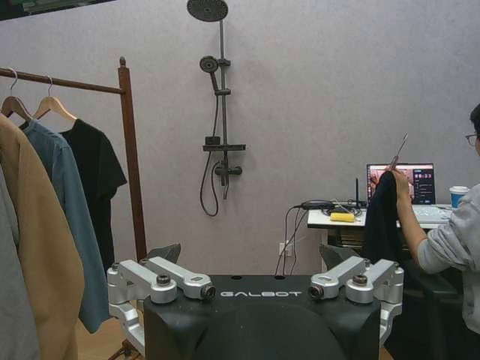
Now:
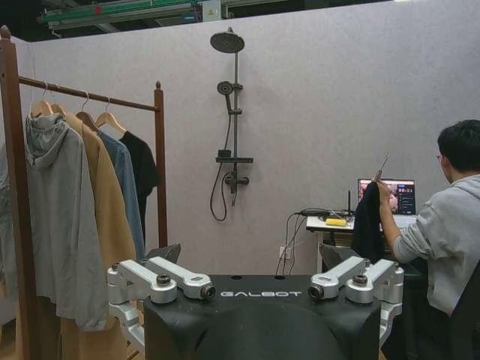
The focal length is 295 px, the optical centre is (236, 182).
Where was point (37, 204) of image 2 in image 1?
out of view
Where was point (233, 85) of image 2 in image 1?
[219, 61]
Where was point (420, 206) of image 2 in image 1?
[440, 194]
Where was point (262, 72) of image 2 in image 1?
[252, 44]
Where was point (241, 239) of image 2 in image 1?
[236, 236]
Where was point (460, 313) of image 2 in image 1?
out of view
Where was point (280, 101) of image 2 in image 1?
[274, 77]
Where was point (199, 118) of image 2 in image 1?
[183, 101]
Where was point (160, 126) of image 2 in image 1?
[127, 111]
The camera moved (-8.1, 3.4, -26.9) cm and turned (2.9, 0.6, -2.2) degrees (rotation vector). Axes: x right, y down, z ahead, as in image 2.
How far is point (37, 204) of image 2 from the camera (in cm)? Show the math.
In image 1: out of view, so can't triangulate
Depth by eye ≈ 105.0 cm
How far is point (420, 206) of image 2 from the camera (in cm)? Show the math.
In image 1: (440, 194)
Lens distortion: small
Corrected for the turn = (440, 194) rotated by (-2.9, -0.6, 2.2) degrees = (435, 217)
Disparity in x = 435 - 420 = 15 px
Pixels from centre = 435 - 236 = 199 px
Depth = (focal length * move right - pixels from centre * move ahead) / disparity = (295 * (-8.1) - 199 * (-26.9)) / 15 = (-2389.5 - (-5353.1)) / 15 = 2963.6 / 15 = 197.6 cm
